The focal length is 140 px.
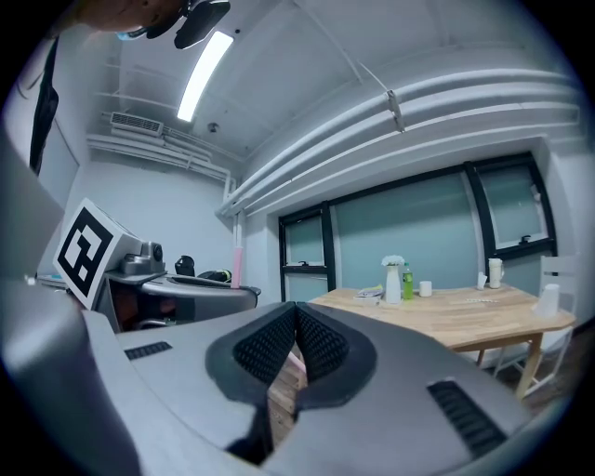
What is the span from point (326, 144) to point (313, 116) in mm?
1014

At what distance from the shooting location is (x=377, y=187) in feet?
4.503

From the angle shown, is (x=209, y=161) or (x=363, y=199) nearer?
(x=363, y=199)

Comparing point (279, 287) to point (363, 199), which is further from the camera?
point (279, 287)

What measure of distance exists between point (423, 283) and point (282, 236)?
1.957 m

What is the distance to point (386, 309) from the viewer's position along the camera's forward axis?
0.653 meters

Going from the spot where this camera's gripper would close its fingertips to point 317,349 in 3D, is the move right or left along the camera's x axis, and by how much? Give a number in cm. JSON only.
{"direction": "right", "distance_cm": 1.9}

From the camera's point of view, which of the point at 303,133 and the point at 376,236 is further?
the point at 303,133

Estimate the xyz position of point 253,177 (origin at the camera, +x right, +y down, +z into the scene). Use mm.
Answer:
(-541, -696, 1550)

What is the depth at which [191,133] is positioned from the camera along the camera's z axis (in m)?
1.843

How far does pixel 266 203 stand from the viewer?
7.308 ft

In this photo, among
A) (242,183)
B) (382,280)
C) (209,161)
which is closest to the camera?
(382,280)

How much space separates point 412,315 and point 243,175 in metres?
3.395

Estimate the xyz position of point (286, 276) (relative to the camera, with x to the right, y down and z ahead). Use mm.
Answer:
(-200, 668, 2239)

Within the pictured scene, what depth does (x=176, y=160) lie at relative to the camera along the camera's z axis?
176.8 centimetres

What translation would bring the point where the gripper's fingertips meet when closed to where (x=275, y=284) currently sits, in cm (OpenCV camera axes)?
(-36.1, 72.2, 201.9)

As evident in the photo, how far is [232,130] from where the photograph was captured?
2021 millimetres

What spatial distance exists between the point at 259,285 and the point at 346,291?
148.4 cm

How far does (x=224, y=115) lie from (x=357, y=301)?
2.989 meters

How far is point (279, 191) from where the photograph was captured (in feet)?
6.331

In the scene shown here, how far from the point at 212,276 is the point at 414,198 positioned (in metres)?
2.058

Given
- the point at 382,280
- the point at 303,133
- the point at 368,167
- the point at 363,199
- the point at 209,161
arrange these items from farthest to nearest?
the point at 209,161
the point at 303,133
the point at 363,199
the point at 382,280
the point at 368,167

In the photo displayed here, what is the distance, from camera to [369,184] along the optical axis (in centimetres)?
135.9

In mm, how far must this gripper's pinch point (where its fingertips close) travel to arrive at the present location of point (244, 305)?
47

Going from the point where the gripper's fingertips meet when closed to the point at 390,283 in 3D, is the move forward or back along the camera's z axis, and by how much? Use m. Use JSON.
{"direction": "forward", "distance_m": 0.646}

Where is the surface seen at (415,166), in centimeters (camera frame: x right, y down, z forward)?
(103.8, -61.8, 97.0)

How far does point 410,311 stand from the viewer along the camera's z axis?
54.8cm
